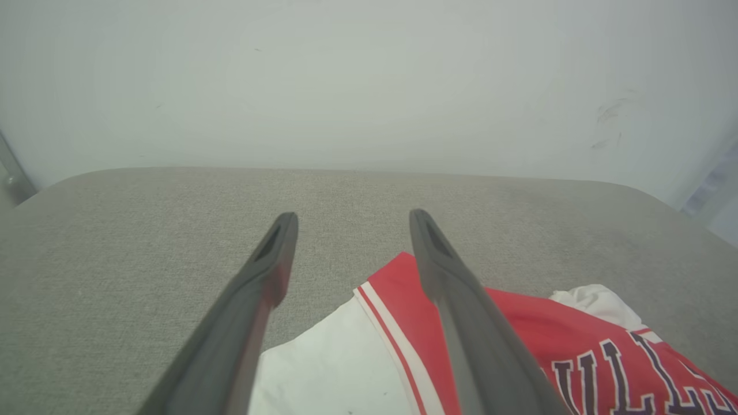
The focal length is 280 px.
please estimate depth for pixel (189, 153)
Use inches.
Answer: Around 24.2 in.
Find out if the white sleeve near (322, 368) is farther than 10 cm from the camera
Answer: Yes.
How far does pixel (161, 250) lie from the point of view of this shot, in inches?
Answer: Around 11.2 in.
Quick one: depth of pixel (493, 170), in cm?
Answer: Around 73.3 cm.
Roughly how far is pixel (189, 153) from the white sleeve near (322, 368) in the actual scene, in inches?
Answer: Around 23.1 in.
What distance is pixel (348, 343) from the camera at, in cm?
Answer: Around 22.3 cm.
